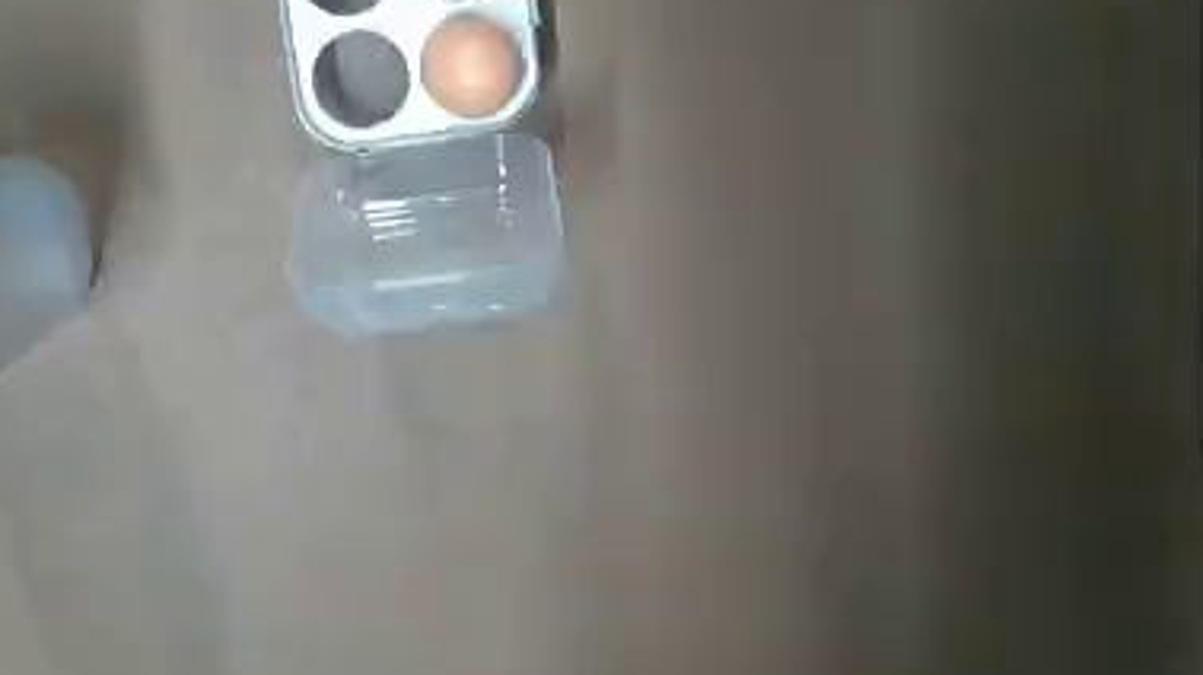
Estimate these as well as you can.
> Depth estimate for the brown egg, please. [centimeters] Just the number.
48.4
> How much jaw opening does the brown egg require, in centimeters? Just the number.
3.9
